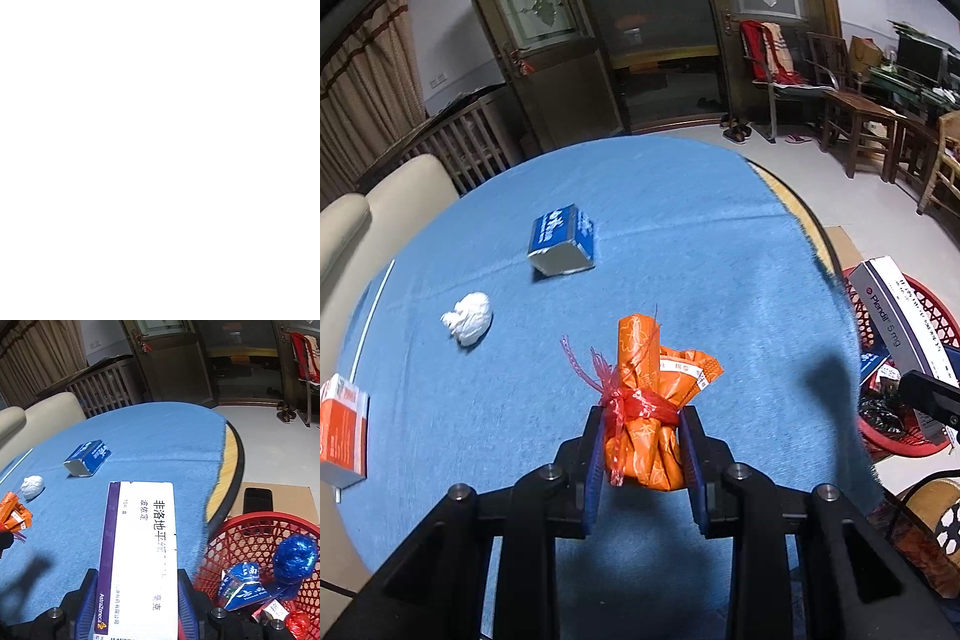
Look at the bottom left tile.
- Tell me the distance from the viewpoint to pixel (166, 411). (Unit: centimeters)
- 61.2 centimeters
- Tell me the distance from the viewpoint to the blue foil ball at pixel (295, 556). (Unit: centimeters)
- 20.9 centimeters
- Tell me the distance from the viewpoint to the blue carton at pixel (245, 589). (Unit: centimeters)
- 24.9 centimeters
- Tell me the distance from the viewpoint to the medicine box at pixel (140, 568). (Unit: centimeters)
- 10.2 centimeters
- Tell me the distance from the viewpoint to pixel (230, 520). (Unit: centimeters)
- 27.6 centimeters
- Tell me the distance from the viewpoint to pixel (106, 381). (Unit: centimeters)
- 206.1 centimeters
